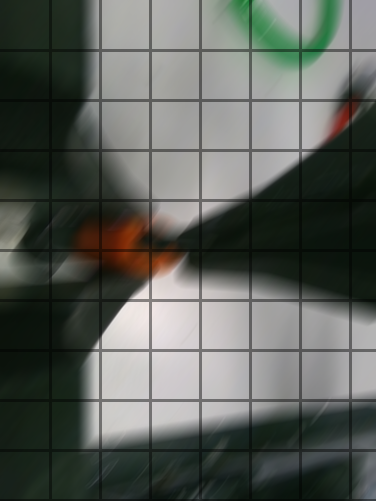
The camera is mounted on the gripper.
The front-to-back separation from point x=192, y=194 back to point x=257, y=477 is 3.6 cm.
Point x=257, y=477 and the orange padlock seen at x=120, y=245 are 26.0 cm apart.
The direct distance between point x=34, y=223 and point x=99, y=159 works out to 9.5 cm.
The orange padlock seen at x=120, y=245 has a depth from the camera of 11.2 cm.
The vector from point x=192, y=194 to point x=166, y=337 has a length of 10.2 cm.
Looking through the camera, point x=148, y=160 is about 20.4 cm away.
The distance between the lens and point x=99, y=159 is 8.5 cm.
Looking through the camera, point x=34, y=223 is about 16.1 cm away.
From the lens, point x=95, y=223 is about 11.9 cm away.
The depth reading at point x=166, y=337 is 21.2 cm.
